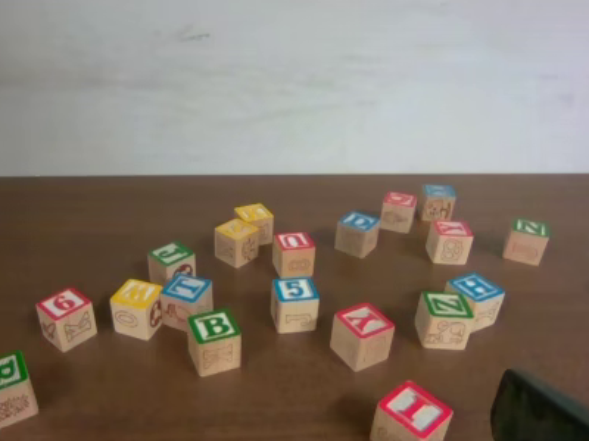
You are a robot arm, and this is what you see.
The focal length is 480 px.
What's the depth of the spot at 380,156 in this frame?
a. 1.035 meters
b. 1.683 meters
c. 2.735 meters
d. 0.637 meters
d
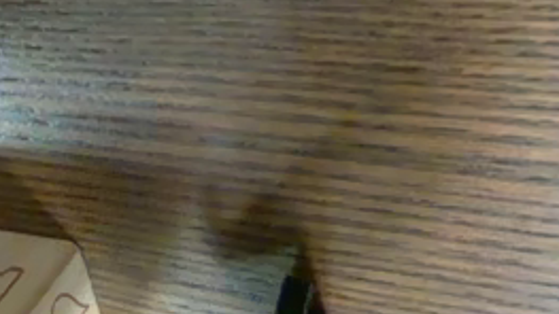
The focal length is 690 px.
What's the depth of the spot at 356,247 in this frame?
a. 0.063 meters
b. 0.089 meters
b
